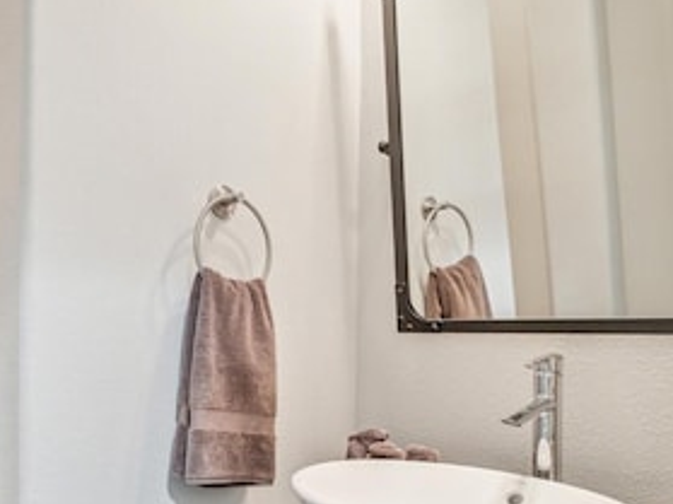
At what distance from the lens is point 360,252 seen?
4.74ft

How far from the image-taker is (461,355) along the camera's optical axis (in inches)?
49.8

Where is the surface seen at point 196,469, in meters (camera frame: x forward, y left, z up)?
(0.91, 0.23, -0.37)

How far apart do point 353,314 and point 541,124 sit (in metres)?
0.52

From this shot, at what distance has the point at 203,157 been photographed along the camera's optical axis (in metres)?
1.10

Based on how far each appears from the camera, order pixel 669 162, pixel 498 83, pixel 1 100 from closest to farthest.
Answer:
pixel 1 100
pixel 669 162
pixel 498 83

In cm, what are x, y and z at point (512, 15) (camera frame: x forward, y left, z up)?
(130, -29, 42)

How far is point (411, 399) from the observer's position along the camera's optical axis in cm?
131

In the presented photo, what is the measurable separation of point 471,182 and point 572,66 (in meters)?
0.24

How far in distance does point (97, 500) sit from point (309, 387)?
21.9 inches

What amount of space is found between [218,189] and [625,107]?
67cm

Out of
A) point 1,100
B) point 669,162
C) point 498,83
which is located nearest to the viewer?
point 1,100

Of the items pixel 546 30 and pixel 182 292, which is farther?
pixel 546 30

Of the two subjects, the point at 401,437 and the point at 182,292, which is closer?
the point at 182,292

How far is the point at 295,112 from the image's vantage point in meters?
1.33

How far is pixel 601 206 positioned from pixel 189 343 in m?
0.73

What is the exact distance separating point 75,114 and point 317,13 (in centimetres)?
68

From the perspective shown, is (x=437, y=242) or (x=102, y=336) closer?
(x=102, y=336)

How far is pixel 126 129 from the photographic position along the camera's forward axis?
3.18 ft

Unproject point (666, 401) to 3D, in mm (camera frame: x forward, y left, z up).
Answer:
(1043, -481, -245)

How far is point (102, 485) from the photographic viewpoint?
33.3 inches

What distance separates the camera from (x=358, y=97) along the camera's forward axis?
58.9 inches

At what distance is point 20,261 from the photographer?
0.80m
